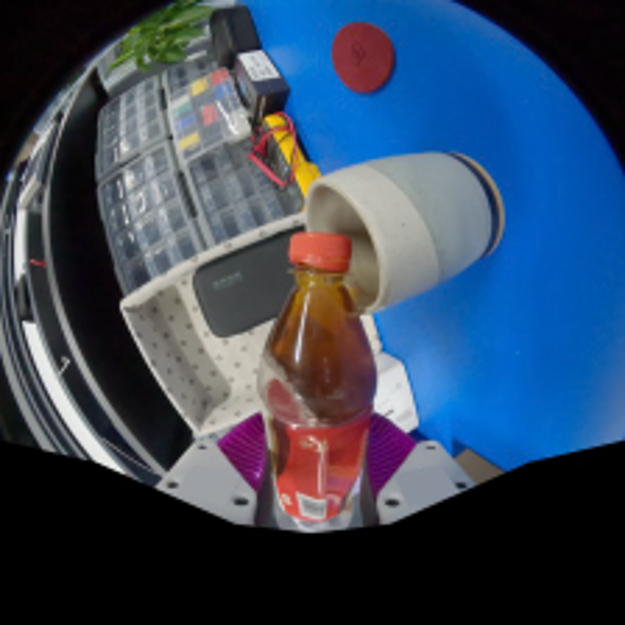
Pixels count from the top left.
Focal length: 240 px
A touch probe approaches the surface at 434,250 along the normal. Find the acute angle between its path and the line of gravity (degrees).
88°
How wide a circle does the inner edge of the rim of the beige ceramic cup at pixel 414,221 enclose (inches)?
2.5 inches
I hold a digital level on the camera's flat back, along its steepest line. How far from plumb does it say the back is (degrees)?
10°
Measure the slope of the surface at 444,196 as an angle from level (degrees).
89°
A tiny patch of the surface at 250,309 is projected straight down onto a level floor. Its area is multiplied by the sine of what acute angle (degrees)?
1°
